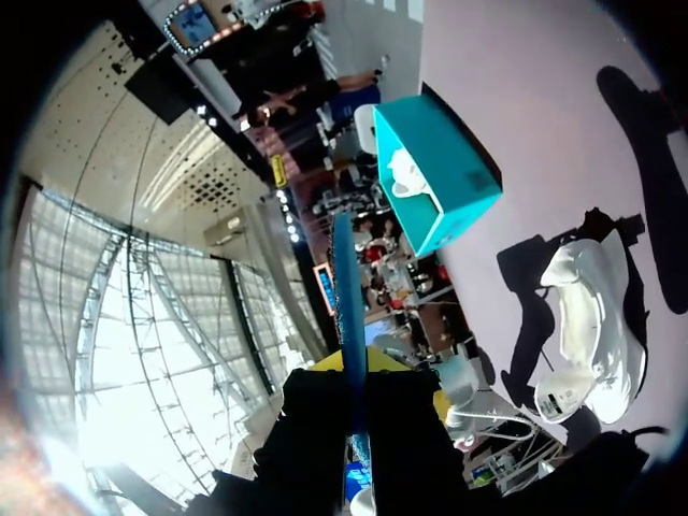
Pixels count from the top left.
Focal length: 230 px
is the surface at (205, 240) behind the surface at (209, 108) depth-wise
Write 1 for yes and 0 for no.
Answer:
1
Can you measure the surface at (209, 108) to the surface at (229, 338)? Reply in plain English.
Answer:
They're about 550 centimetres apart.
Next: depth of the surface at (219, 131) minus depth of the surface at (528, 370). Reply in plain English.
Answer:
The surface at (219, 131) is farther by 360 centimetres.
